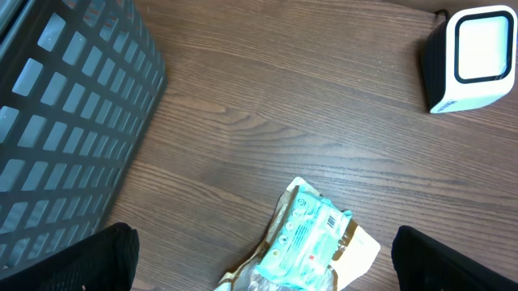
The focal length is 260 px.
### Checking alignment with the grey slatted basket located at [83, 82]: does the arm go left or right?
left

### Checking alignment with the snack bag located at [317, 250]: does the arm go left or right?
right

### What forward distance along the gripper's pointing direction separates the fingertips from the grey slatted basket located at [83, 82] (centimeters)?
about 16.3 centimeters

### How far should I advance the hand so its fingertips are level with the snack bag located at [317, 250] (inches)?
about 6.7 inches

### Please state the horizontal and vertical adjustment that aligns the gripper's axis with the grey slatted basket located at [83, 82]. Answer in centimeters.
15.7 centimeters to the left; 2.2 centimeters up

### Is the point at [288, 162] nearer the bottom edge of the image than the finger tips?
no

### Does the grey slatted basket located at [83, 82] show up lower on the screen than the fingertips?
no

